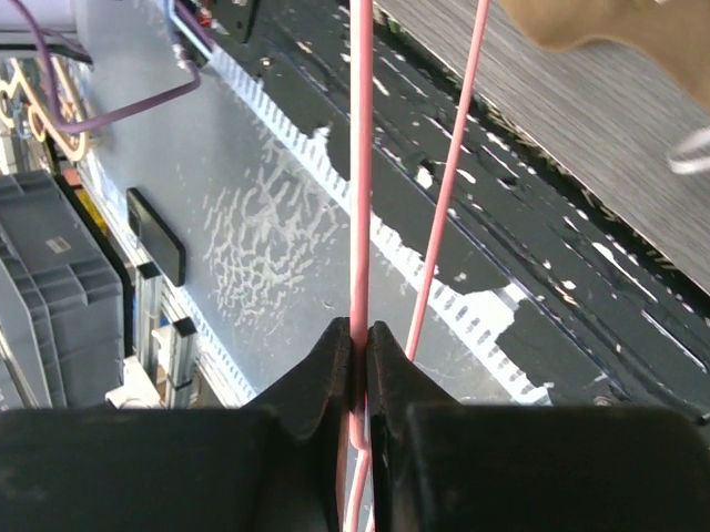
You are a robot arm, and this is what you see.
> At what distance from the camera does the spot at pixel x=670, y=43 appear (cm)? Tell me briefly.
Estimated at 16.0 centimetres.
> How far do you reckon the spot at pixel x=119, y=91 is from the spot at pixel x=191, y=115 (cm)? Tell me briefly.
About 19.8 centimetres apart.
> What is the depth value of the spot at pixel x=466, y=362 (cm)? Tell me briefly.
About 33.7 centimetres from the camera.
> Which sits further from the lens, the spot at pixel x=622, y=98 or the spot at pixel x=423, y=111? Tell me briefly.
I think the spot at pixel x=423, y=111.
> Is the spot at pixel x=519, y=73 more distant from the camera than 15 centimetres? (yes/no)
Yes.
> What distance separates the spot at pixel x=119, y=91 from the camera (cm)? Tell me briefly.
About 64.4 centimetres.
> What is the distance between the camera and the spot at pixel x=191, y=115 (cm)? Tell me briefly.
Around 52.1 centimetres.
